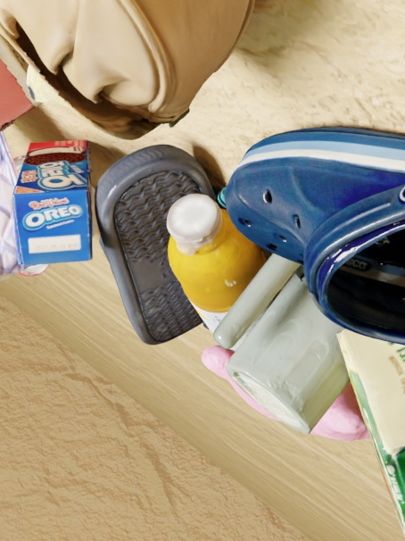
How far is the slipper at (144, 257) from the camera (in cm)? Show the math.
Opposite edges: (156, 144), (156, 344)
Physical span parallel to the image plane ≈ 16.8 cm
Span in pixels = 344 − 144 = 200 px
Focal length ≈ 820 px
Distance = focal length × physical span / span in pixels = 820 × 16.8 / 200 = 68.9 cm
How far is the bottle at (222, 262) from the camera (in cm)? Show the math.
Opposite edges: (166, 214), (241, 294)
Physical span parallel to the image plane ≈ 8.4 cm
Span in pixels = √((241 − 166)² + (294 − 214)²) = 110 px
Distance = focal length × physical span / span in pixels = 820 × 8.4 / 110 = 62.6 cm
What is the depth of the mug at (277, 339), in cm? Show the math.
Opposite edges: (234, 303), (345, 387)
Physical span parallel to the image plane ≈ 10.2 cm
Span in pixels = √((345 − 234)² + (387 − 303)²) = 139 px
Distance = focal length × physical span / span in pixels = 820 × 10.2 / 139 = 60.2 cm
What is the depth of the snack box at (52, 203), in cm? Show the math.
Opposite edges: (51, 141), (54, 263)
Physical span parallel to the image plane ≈ 10.0 cm
Span in pixels = √((54 − 51)² + (263 − 141)²) = 122 px
Distance = focal length × physical span / span in pixels = 820 × 10.0 / 122 = 67.2 cm
